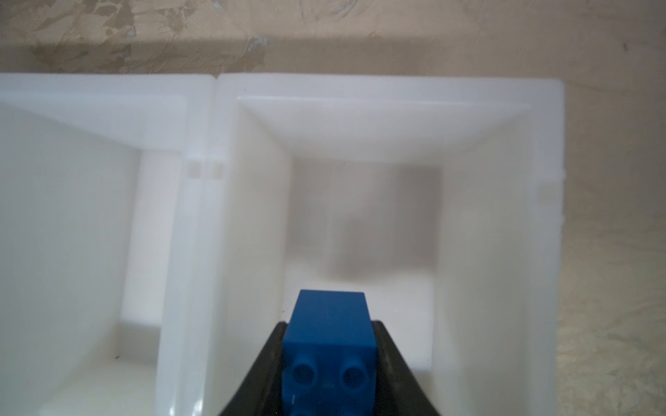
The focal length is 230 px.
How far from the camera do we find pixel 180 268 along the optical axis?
0.287 feet

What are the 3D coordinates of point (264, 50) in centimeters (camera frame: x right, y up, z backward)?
(-4.9, 10.8, -17.5)

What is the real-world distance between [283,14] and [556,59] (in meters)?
0.187

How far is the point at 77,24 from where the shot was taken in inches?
7.83

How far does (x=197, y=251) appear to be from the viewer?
87 millimetres

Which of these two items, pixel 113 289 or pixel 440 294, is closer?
pixel 440 294

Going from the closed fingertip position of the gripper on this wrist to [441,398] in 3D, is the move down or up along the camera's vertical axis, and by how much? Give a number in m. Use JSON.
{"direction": "down", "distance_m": 0.049}

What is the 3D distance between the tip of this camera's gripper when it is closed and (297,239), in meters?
0.072

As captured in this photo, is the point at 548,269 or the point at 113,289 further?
the point at 113,289

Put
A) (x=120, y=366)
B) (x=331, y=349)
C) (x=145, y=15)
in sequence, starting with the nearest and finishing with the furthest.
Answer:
(x=331, y=349)
(x=120, y=366)
(x=145, y=15)

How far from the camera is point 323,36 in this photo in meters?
0.170

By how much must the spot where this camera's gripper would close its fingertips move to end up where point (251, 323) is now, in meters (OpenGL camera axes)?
(-0.038, -0.004, -0.021)

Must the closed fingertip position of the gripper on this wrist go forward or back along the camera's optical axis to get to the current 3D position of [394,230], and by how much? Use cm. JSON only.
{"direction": "forward", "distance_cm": 5.7}

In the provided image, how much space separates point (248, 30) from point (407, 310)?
0.219m

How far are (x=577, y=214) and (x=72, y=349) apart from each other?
12.56 inches

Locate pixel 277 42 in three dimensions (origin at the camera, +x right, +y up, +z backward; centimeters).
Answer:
(-3.9, 11.3, -17.4)

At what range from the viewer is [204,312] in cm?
8.6

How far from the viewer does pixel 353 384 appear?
2.83 inches

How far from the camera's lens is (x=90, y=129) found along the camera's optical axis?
0.452 feet

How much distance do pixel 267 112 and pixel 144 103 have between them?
5.1cm

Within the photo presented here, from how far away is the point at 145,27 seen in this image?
190 mm

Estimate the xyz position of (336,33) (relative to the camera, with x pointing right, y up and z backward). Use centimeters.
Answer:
(0.5, 11.6, -16.8)

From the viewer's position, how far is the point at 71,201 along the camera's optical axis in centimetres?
13.9

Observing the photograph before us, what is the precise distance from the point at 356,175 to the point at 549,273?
4.11 inches

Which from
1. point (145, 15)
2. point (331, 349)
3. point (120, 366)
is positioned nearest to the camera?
point (331, 349)

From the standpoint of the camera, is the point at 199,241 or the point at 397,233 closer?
the point at 199,241

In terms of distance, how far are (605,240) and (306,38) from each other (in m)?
0.228
